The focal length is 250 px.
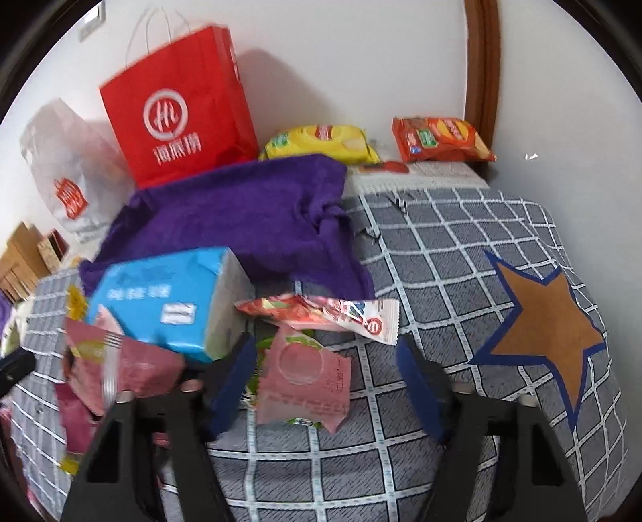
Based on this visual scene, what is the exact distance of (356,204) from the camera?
0.927ft

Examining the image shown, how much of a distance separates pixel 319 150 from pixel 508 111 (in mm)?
399

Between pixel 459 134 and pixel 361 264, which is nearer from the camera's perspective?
pixel 361 264

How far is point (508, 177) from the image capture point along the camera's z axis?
38.3 centimetres

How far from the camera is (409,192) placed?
28.6 cm

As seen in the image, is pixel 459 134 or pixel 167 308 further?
pixel 459 134

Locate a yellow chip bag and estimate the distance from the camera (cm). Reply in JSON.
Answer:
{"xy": [317, 142], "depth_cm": 35.5}

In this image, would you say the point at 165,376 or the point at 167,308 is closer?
the point at 165,376

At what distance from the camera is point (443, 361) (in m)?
0.16

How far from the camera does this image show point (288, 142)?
0.35 m

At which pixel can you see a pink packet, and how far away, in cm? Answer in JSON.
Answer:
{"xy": [305, 381], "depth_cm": 11.9}

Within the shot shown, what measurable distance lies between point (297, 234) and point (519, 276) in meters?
0.24

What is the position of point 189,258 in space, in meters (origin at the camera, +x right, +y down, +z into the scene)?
(-0.104, -0.011, 0.169)

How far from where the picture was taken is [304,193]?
1.004ft

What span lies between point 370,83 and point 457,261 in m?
0.39

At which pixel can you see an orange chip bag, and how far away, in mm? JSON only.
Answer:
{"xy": [437, 139], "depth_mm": 358}

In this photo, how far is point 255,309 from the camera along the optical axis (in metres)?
0.18

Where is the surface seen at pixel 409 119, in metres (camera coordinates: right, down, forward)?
(0.157, -0.291, 0.383)

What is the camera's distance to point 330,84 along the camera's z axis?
14.37 inches

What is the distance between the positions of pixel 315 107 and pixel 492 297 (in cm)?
43.3
